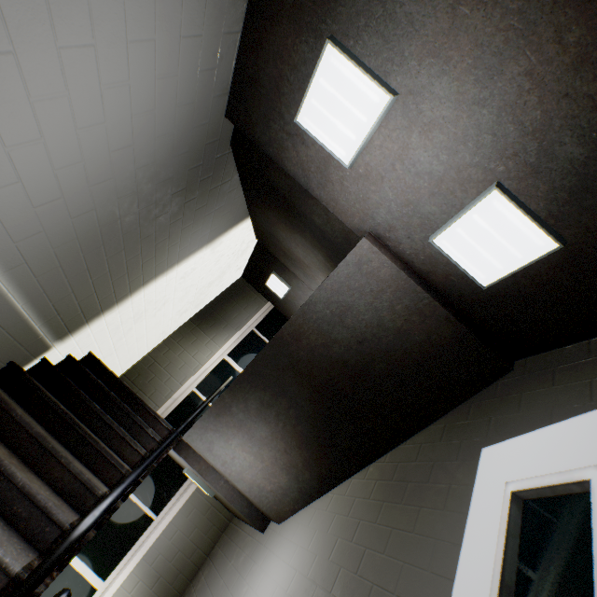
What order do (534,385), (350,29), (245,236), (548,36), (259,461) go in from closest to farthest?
(548,36) → (350,29) → (534,385) → (259,461) → (245,236)

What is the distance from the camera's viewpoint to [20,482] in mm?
1797

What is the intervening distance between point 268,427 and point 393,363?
1477 millimetres

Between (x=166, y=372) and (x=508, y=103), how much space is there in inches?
227

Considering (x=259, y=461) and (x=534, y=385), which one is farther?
(x=259, y=461)

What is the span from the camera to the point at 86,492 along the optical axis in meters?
2.13

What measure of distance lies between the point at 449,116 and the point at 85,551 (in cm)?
644

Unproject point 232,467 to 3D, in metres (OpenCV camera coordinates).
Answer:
(-0.75, 1.92, 3.39)

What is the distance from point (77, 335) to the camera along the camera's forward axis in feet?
10.1

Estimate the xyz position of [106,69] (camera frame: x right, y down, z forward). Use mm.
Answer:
(-949, -1134, 1479)

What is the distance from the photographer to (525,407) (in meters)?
1.92

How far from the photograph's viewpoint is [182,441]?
3693mm

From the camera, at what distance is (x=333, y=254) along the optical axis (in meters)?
3.15

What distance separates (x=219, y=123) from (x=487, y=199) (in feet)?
6.81

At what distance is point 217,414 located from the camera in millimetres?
3223

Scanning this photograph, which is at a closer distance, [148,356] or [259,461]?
[259,461]

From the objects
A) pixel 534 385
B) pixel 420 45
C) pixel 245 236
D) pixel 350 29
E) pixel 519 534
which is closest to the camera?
pixel 519 534

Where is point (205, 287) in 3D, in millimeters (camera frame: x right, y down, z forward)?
(-1691, -195, 5438)

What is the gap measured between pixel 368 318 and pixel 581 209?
1.41 meters

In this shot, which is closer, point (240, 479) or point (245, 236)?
point (240, 479)

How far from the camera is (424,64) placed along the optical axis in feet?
5.09

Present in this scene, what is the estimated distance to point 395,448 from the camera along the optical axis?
2715 mm

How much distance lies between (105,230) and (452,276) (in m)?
2.63
